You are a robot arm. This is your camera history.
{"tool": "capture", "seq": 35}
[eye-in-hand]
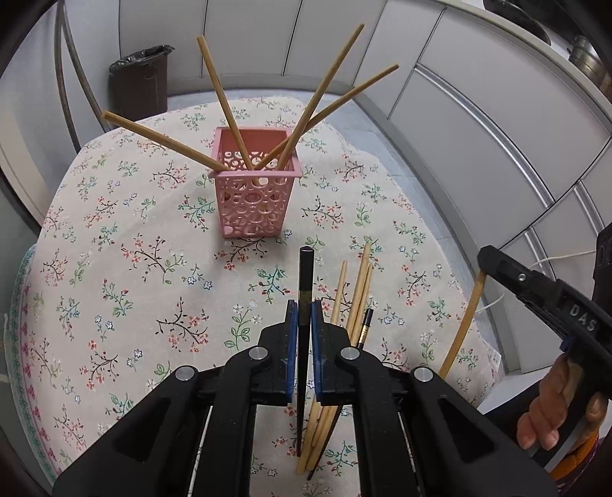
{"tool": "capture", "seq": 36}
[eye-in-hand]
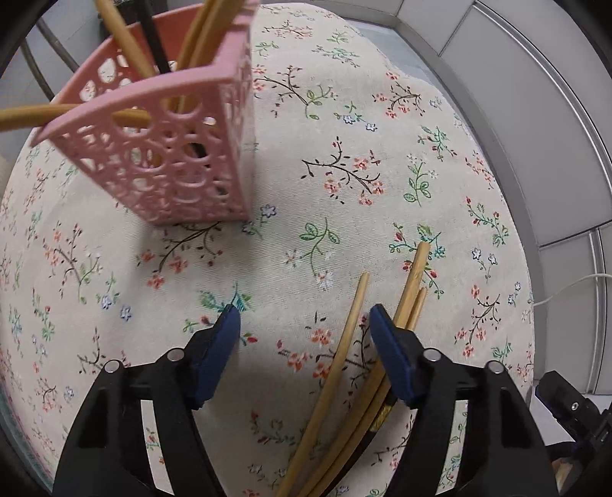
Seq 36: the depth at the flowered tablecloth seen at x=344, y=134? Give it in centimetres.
15.6 centimeters
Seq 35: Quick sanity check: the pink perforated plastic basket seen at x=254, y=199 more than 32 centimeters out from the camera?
No
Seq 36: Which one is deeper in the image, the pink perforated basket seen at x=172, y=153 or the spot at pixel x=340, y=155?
The spot at pixel x=340, y=155
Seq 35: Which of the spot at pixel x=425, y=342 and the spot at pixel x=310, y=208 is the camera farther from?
The spot at pixel x=310, y=208
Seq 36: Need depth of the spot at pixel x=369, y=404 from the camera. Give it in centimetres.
11.4 centimeters
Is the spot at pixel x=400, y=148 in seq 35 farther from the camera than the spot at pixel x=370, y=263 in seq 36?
Yes
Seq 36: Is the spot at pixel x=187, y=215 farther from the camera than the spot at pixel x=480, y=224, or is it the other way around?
The spot at pixel x=480, y=224
